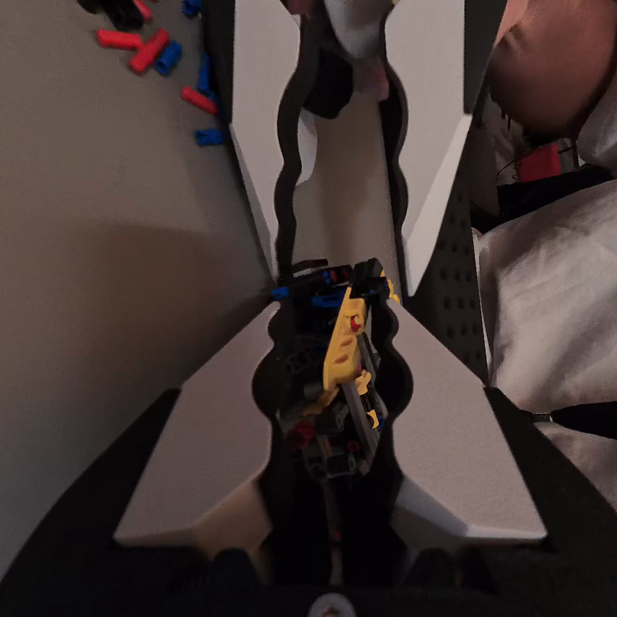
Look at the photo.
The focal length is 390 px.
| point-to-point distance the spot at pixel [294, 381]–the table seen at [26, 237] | 93 mm |
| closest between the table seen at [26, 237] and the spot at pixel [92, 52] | the table seen at [26, 237] |
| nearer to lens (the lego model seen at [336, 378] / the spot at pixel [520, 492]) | the spot at pixel [520, 492] |
